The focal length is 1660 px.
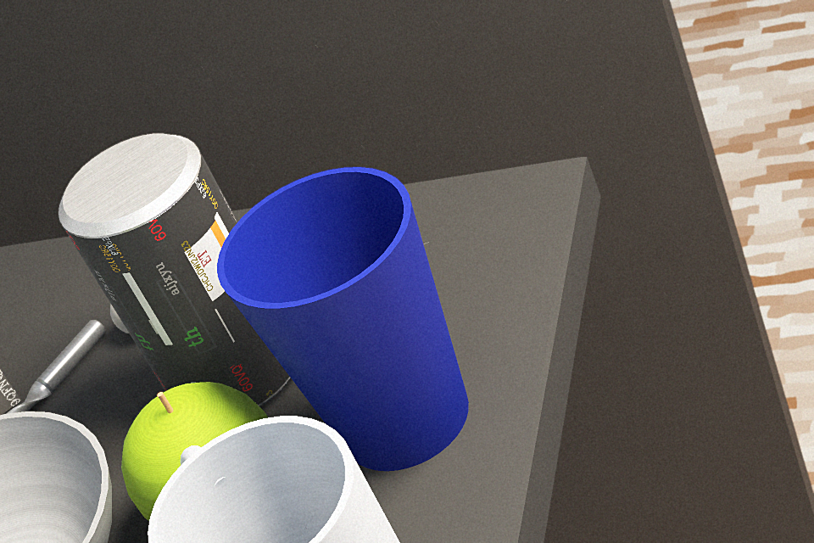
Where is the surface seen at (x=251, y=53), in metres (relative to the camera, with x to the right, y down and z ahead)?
(-0.100, -0.140, 1.063)

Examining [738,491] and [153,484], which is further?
[738,491]

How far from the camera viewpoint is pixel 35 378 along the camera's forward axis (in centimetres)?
83.1

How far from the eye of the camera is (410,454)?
68.7 cm

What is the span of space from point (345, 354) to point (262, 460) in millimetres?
58

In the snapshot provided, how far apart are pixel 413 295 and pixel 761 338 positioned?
562 millimetres

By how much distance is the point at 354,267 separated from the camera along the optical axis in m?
0.702

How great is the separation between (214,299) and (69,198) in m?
0.075

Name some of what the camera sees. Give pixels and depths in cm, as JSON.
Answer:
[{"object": "can", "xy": [167, 262], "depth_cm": 69.4}]

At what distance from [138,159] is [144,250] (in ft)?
0.152

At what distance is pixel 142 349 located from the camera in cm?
73.8

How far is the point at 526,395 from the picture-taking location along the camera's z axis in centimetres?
70.0

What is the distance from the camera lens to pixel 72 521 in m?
0.727

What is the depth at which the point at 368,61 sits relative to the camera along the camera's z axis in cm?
105.0

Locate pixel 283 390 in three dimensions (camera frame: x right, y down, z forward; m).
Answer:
(-0.056, 0.054, 0.758)

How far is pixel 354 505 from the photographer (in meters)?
0.556

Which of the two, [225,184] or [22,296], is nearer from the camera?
[22,296]

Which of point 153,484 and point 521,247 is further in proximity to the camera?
point 521,247
